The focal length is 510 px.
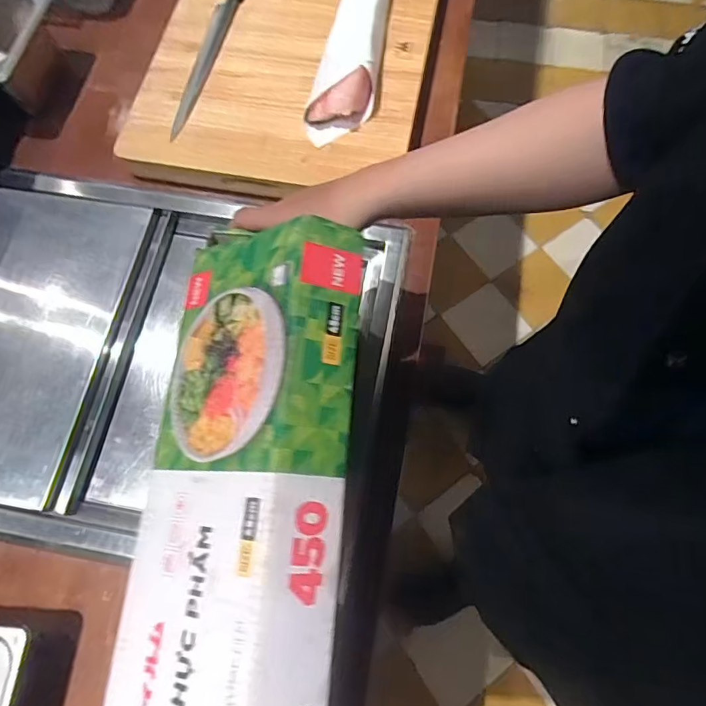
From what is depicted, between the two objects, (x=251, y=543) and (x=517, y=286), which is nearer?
(x=251, y=543)

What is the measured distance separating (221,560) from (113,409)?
336mm

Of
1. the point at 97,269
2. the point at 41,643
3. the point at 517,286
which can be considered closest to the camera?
the point at 41,643

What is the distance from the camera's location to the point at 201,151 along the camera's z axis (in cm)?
64.7

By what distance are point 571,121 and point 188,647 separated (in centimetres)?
46.4

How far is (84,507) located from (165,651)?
0.29m

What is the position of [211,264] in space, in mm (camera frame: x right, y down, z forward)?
(-126, -80, 457)

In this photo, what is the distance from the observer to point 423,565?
1.28m

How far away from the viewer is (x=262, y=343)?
0.39 meters

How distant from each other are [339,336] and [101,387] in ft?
1.21

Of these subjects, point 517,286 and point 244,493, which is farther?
point 517,286

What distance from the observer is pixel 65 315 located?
630 mm

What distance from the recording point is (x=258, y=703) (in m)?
0.31

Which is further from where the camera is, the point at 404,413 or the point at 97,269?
the point at 404,413

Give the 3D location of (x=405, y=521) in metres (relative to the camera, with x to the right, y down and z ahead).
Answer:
(0.132, 0.418, 1.288)

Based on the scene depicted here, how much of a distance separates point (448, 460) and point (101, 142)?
3.392 ft

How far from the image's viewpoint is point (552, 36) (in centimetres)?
173.1

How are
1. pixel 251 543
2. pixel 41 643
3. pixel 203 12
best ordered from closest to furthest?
pixel 251 543, pixel 41 643, pixel 203 12

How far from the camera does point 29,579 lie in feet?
1.82

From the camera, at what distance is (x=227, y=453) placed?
37.6 cm

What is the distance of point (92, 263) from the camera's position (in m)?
0.65

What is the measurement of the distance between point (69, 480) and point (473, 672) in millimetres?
1088

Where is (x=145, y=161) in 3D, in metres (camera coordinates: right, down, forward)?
(-0.265, -0.247, 0.651)
